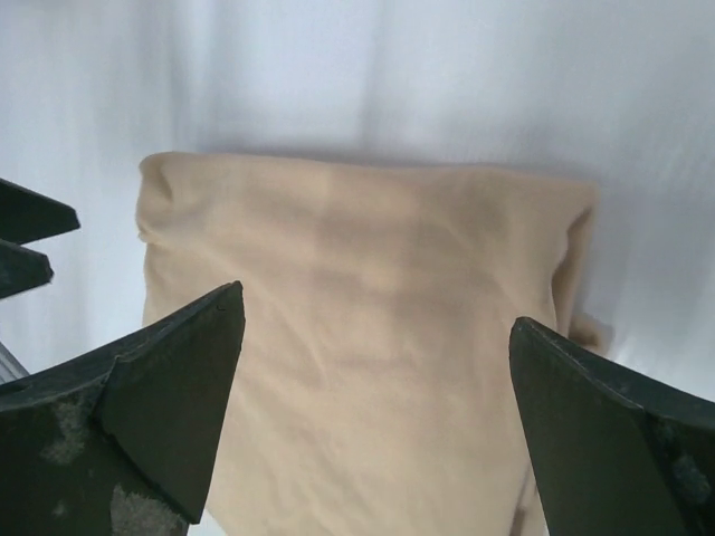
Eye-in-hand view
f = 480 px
* **deeper of the spot at pixel (634, 281) and the spot at pixel (540, 327):** The spot at pixel (634, 281)
* **the spot at pixel (239, 335) → the spot at pixel (99, 270) length:** 32.2 centimetres
* **the spot at pixel (99, 270) depth value:** 41.8 centimetres
